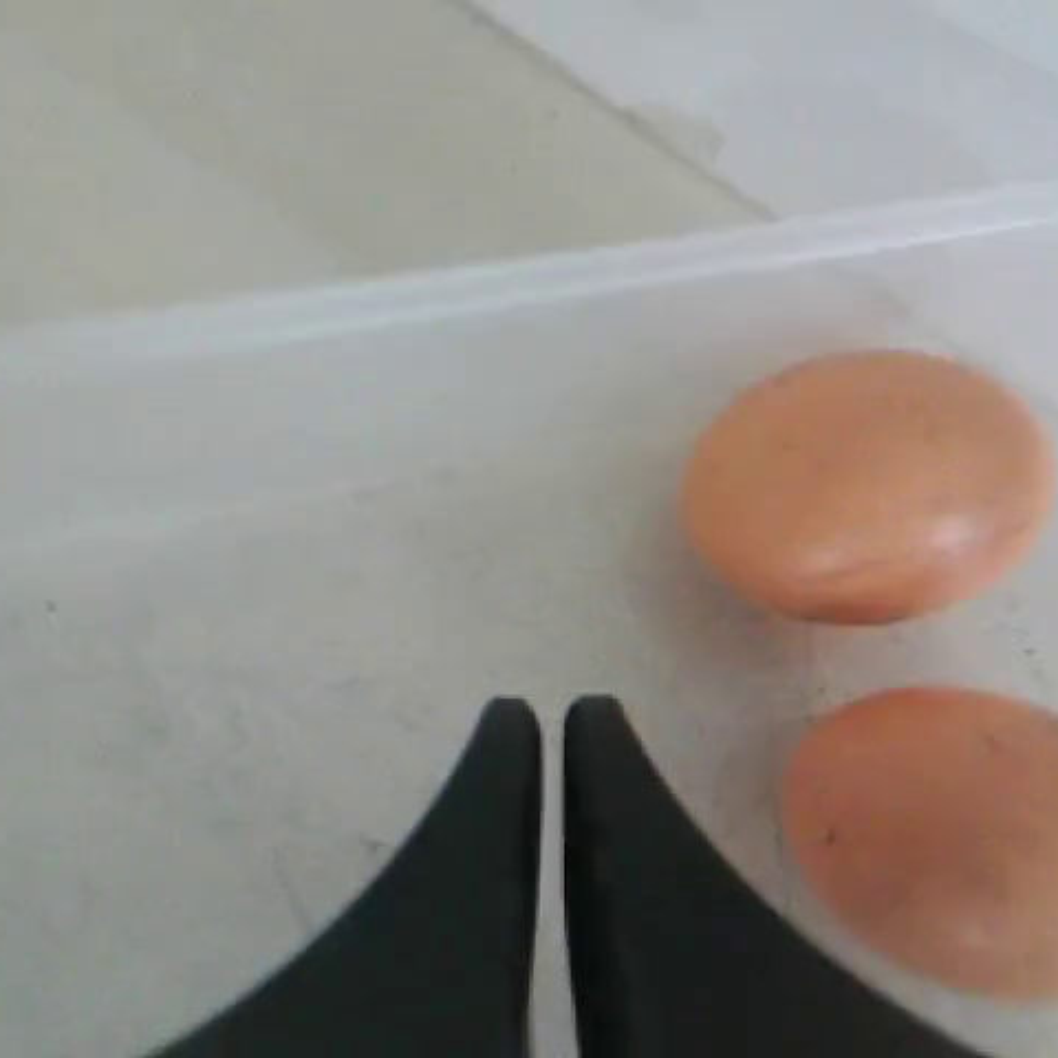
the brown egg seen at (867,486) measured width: 2.2 inches
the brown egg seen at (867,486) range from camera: 6.3 inches
